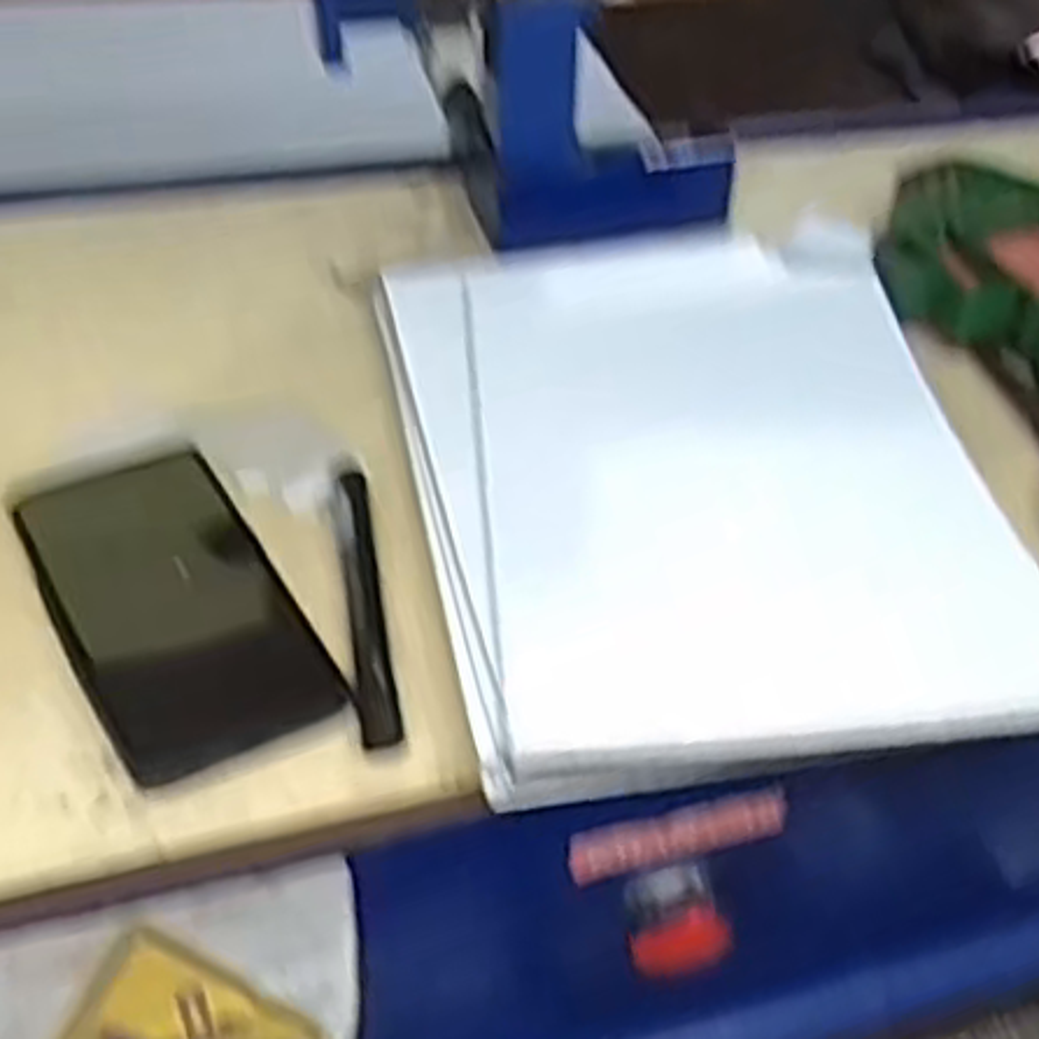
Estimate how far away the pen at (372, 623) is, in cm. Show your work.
Opposite edges: (342, 468), (384, 750)
Physical size across the view ≈ 10.7 cm
Size in the image = √((384 − 342)² + (750 − 468)²) = 285 px
Focal length ≈ 1340 px
Depth = focal length × physical size / size in the image = 1340 × 10.7 / 285 = 50.3 cm
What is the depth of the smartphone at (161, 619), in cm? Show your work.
Opposite edges: (92, 471), (236, 757)
Physical size across the view ≈ 11.7 cm
Size in the image = √((236 − 92)² + (757 − 471)²) = 320 px
Depth = focal length × physical size / size in the image = 1340 × 11.7 / 320 = 49.0 cm
